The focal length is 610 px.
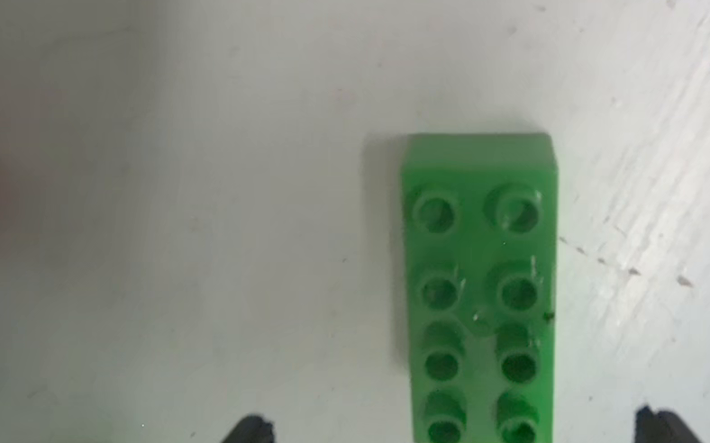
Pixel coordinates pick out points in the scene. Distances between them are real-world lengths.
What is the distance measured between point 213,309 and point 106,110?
2.08 inches

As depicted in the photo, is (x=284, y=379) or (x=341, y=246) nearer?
(x=341, y=246)

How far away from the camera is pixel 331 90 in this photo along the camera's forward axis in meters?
0.137

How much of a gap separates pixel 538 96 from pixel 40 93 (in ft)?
0.379

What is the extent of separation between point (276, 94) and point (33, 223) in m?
0.072

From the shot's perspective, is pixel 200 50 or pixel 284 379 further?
pixel 284 379

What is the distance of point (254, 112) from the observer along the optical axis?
14.4 cm

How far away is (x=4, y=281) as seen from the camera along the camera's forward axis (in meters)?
0.180

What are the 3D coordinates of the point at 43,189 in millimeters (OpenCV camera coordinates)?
(-74, -9, 165)

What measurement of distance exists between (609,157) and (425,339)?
0.055 m

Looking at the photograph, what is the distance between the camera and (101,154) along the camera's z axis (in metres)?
0.157

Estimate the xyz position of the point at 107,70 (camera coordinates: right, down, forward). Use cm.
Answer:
(-5.5, -3.4, 14.8)

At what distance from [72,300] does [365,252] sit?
3.09 inches

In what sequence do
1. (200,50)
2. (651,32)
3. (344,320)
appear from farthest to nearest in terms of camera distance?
(344,320) > (200,50) > (651,32)

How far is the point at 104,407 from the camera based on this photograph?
0.628ft

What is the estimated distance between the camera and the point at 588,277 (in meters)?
0.142

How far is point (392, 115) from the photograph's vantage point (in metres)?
0.137

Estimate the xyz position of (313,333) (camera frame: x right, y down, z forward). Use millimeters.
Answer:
(-9, 25, 166)

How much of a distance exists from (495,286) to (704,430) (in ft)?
0.254

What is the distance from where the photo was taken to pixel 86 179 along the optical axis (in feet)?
0.530

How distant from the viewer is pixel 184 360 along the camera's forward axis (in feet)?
0.586

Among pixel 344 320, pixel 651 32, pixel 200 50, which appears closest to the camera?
pixel 651 32

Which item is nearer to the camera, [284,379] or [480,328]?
[480,328]
